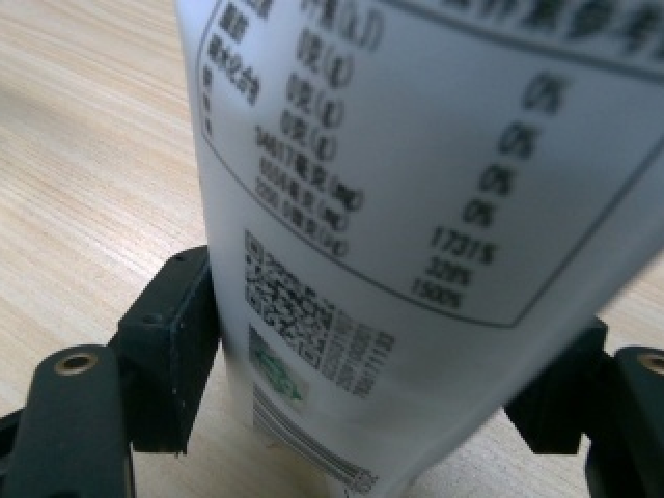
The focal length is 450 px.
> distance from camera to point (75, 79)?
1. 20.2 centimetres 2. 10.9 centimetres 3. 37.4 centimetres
1
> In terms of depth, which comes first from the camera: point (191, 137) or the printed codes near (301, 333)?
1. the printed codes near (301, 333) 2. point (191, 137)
1
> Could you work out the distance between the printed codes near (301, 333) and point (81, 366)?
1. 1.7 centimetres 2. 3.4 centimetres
2
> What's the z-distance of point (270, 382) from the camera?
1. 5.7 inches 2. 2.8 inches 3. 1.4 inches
2
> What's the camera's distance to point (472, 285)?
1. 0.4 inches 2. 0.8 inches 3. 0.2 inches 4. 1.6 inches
4
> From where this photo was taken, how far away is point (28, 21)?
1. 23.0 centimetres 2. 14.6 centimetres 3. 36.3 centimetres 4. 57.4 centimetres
1
